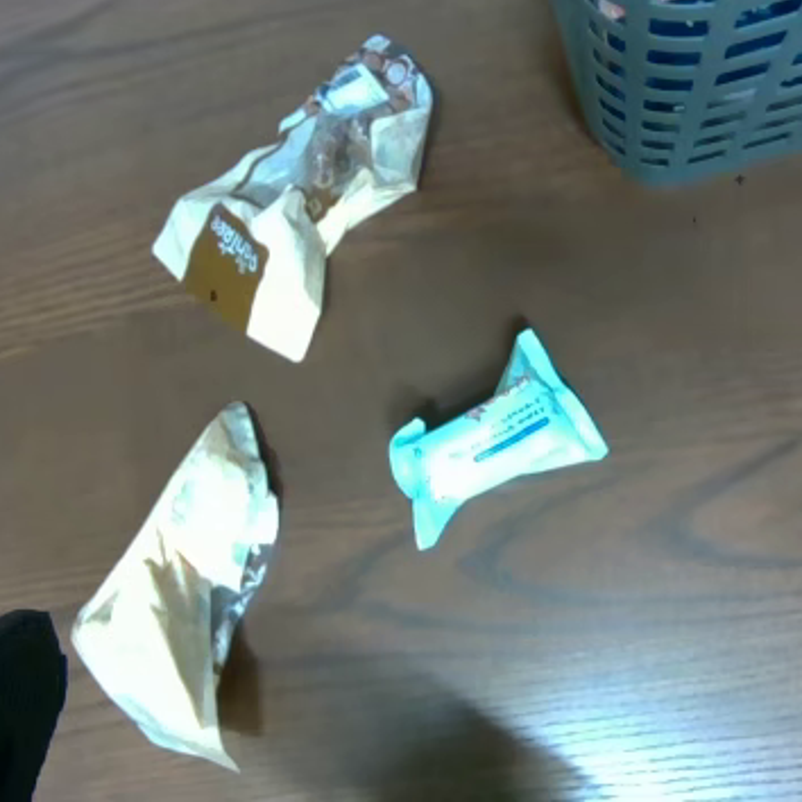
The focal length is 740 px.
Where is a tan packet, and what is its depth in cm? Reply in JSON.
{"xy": [164, 610], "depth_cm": 42.6}
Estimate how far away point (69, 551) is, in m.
0.506
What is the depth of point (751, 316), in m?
0.443
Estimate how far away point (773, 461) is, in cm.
42.5
